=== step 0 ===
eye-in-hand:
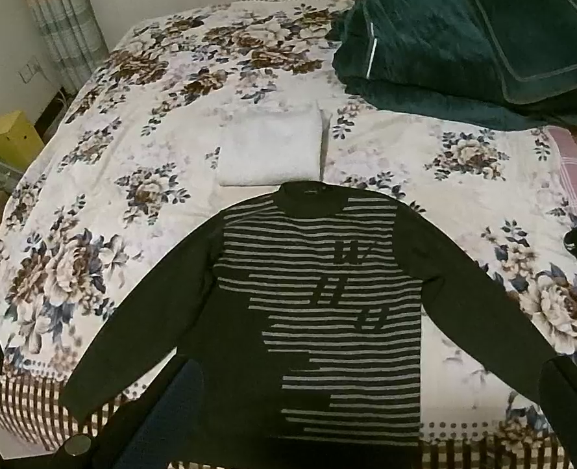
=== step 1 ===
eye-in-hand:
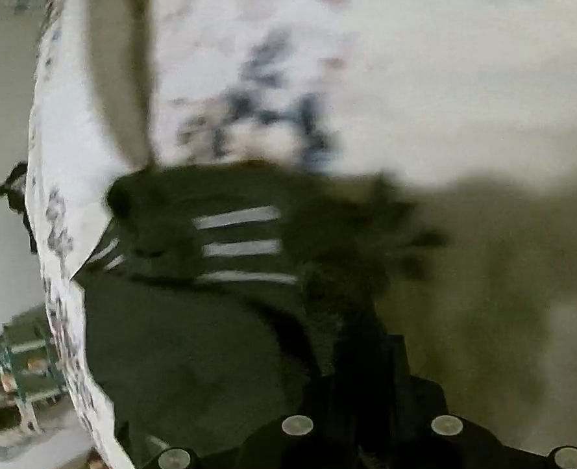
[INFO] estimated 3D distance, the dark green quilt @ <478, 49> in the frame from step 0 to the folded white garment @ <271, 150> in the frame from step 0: 62.9 centimetres
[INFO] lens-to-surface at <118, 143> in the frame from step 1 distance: 35.0 centimetres
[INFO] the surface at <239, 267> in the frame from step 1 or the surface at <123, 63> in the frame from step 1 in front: The surface at <239, 267> in the frame from step 1
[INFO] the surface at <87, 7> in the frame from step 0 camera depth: 181.5 centimetres
